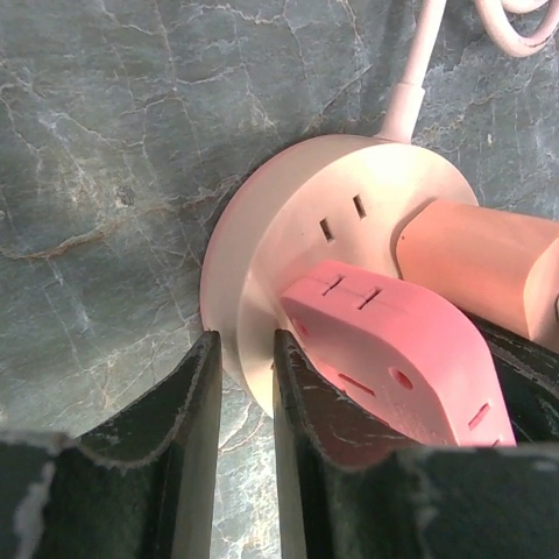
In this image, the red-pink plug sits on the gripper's right.
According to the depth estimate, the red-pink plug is 11 centimeters from the camera.
